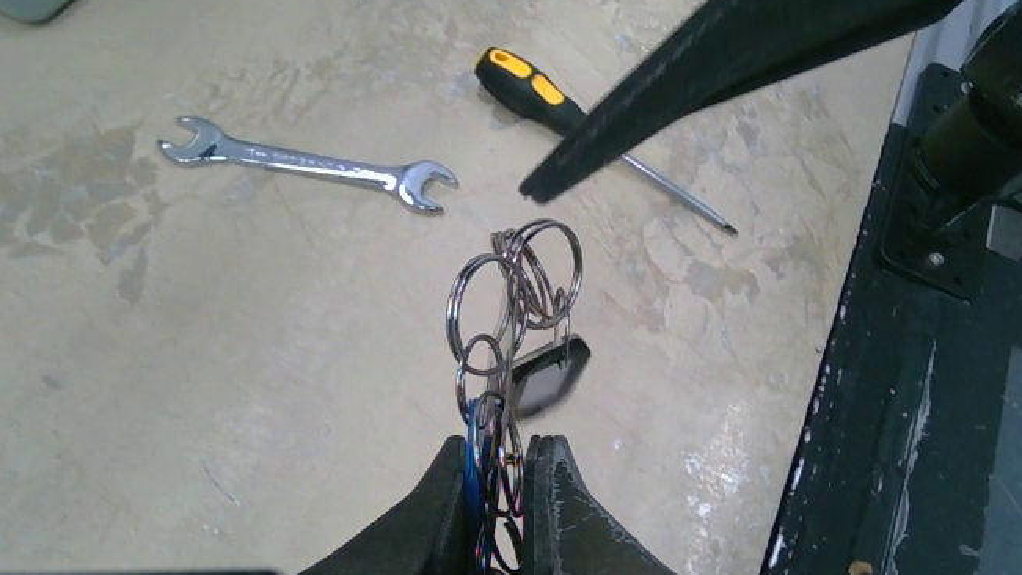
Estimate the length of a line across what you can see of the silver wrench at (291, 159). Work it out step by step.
Physical span ≈ 14.0 cm
Endpoints: (190, 140), (424, 186)
Span in the image = √((424 - 190)² + (186 - 140)²) = 238 px
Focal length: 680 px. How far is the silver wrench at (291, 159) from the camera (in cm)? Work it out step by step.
Distance = focal length · physical span / span in the image = 680 · 14.0 / 238 = 40.0 cm
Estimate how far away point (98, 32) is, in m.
0.418
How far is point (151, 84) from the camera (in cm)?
41.1
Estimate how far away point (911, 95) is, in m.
0.517
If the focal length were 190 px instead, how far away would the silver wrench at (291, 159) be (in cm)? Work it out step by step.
Distance = focal length · physical span / span in the image = 190 · 14.0 / 238 = 11.2 cm
